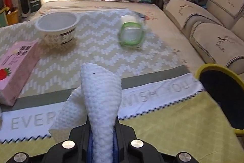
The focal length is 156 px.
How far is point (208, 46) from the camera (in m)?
1.055
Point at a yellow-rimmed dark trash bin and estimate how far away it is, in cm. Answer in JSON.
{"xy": [229, 97], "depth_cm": 37.0}
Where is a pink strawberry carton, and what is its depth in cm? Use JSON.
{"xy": [13, 72], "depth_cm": 20.7}
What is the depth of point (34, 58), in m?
0.267
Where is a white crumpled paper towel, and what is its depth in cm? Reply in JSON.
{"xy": [101, 113], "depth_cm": 10.1}
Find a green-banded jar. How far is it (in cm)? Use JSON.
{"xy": [131, 32], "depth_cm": 31.4}
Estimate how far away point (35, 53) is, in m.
0.269
